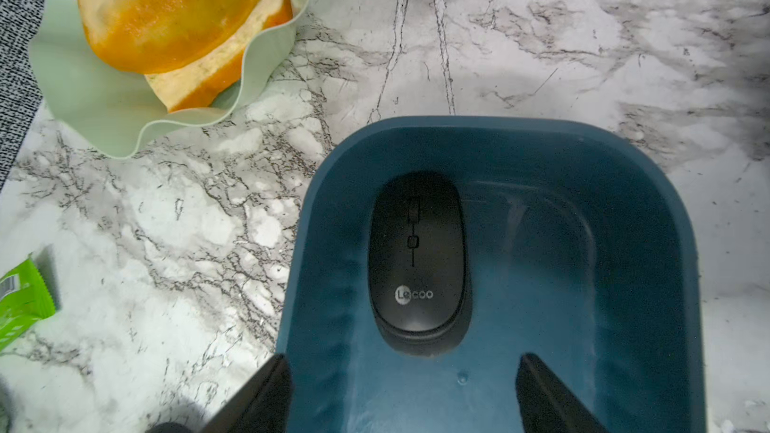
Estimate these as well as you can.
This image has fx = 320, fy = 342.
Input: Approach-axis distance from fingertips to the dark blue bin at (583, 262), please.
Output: Roughly 9 cm
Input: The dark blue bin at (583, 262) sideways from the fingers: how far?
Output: Right by 10 cm
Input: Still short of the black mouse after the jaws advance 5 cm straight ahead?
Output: Yes
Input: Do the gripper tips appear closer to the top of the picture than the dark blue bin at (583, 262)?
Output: No
